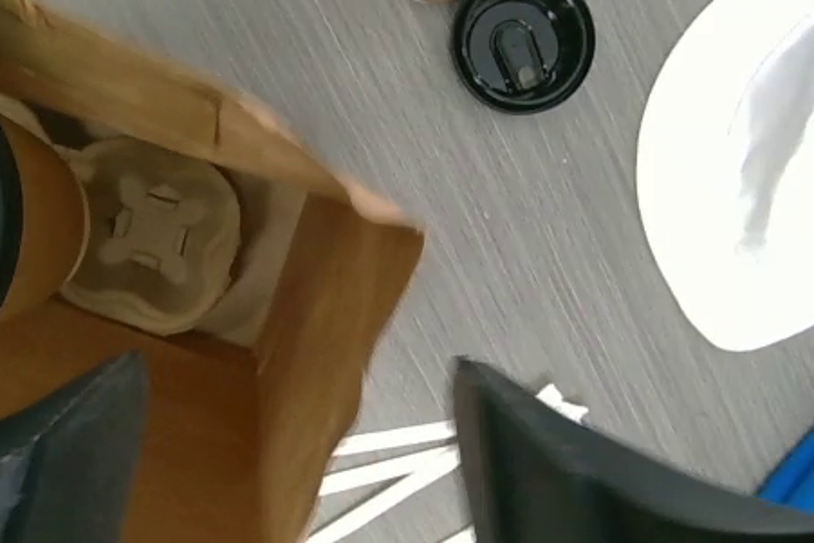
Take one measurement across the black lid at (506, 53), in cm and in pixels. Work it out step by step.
Physical span ≈ 8.9 cm
Endpoints: (459, 72), (591, 20)
Apparent span = √((591 - 459)² + (72 - 20)²) = 142 px
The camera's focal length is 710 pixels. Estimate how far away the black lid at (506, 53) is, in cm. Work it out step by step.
Depth = focal length · physical span / apparent span = 710 · 8.9 / 142 = 44.5 cm
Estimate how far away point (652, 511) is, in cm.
6.9
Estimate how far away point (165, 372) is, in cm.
36.8
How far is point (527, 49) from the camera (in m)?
0.449
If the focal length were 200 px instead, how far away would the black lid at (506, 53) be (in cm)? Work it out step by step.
Depth = focal length · physical span / apparent span = 200 · 8.9 / 142 = 12.5 cm
